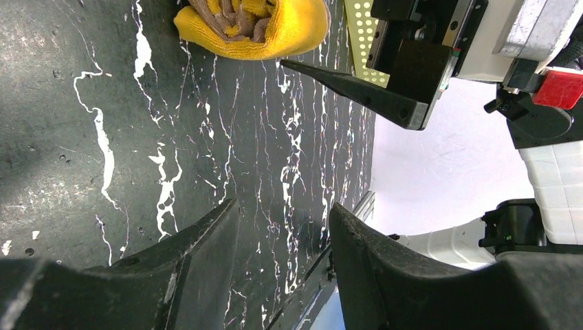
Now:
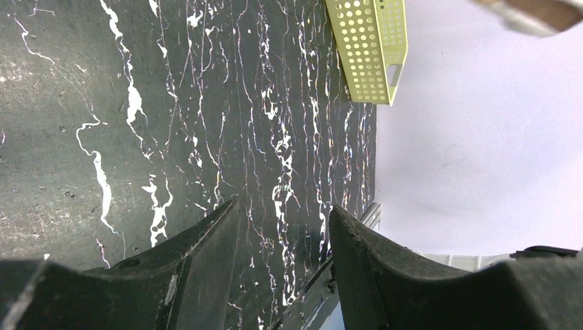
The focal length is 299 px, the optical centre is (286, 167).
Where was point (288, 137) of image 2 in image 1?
[298, 114]
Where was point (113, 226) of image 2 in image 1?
[115, 201]
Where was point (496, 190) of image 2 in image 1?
[491, 181]
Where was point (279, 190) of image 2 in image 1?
[287, 171]
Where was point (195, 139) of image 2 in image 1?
[208, 105]
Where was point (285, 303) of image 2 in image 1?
[287, 291]
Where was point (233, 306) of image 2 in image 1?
[238, 294]
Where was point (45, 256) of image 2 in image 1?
[34, 233]
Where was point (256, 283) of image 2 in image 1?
[261, 270]
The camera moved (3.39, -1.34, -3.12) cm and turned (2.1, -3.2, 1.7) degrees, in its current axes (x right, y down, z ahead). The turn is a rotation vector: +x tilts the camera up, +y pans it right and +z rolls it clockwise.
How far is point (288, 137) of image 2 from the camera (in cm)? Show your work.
Same point in image 1: (298, 114)
Lens distortion: small
With the camera's turn undone = (298, 114) rotated by (-2.1, 3.2, -1.7) degrees = (313, 124)
Disparity in x = 313 - 288 = 25 px
Pixels from centre = 313 - 286 = 27 px
Depth = (focal length × move right - pixels from centre × move ahead) / disparity = (299 × 3.39 - 27 × (-3.12)) / 25 = (1013.61 - (-84.24)) / 25 = 1097.85 / 25 = 43.9 cm
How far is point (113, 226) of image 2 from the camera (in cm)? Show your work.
Same point in image 1: (115, 201)
Lens distortion: small
With the camera's turn undone = (115, 201) rotated by (-2.1, 3.2, -1.7) degrees = (137, 216)
Disparity in x = 137 - 113 = 24 px
Pixels from centre = 137 - 286 = -149 px
Depth = (focal length × move right - pixels from centre × move ahead) / disparity = (299 × 3.39 - (-149) × (-3.12)) / 24 = (1013.61 - 464.88) / 24 = 548.73 / 24 = 22.9 cm
